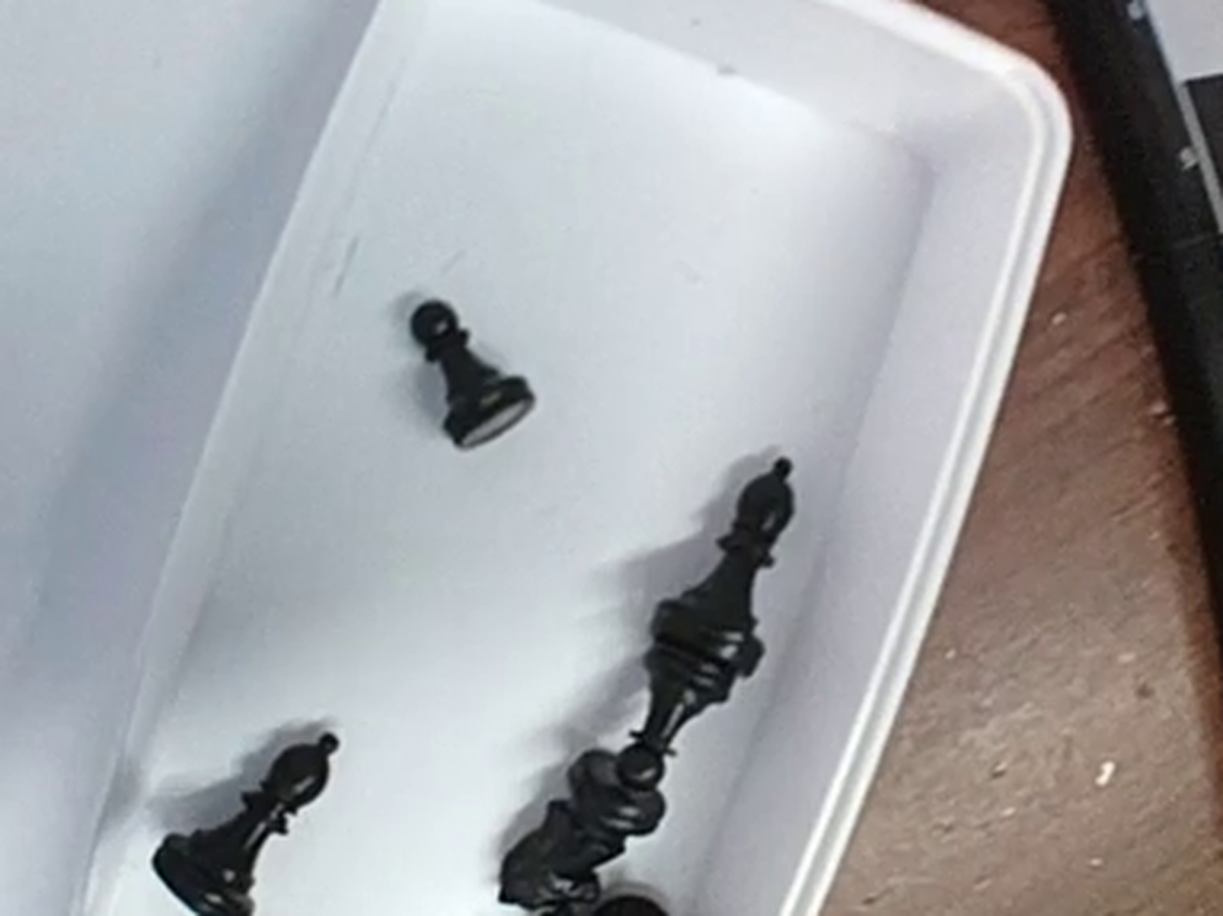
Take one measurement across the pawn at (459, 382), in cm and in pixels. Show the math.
Actual span ≈ 2.2 cm
Edge pixels: (413, 336), (506, 429)
Apparent span = √((506 − 413)² + (429 − 336)²) = 132 px
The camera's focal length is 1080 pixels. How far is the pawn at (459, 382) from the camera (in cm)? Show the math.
Depth = focal length × actual span / apparent span = 1080 × 2.2 / 132 = 18.0 cm
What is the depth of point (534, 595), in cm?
18.0
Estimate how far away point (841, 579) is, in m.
0.173
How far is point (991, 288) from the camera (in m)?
0.153
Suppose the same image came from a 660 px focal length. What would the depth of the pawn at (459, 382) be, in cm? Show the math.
Depth = focal length × actual span / apparent span = 660 × 2.2 / 132 = 11.0 cm
